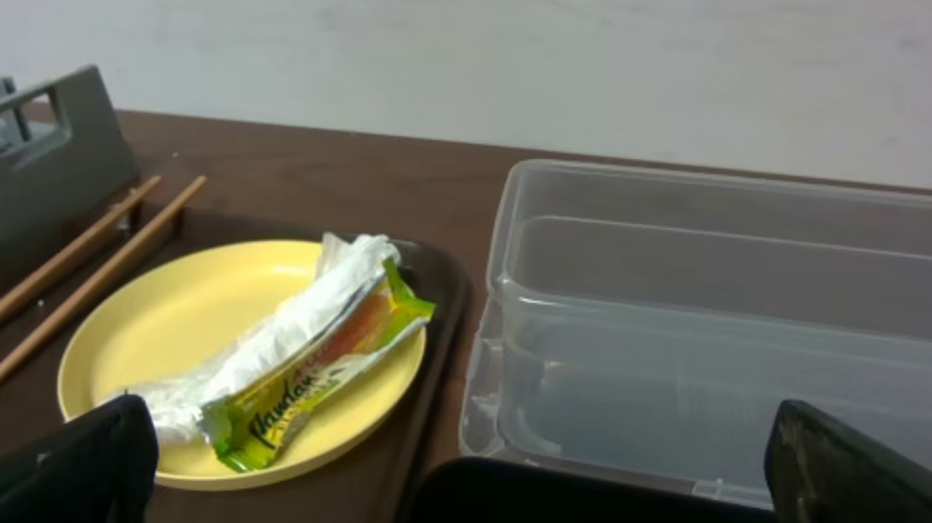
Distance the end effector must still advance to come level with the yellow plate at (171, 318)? 23.7 centimetres forward.
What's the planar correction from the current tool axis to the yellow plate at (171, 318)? The alignment correction needed for the yellow plate at (171, 318) in the gripper frame is 16.7 centimetres left and 13.0 centimetres down.
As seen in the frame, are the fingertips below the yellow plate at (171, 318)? Yes.
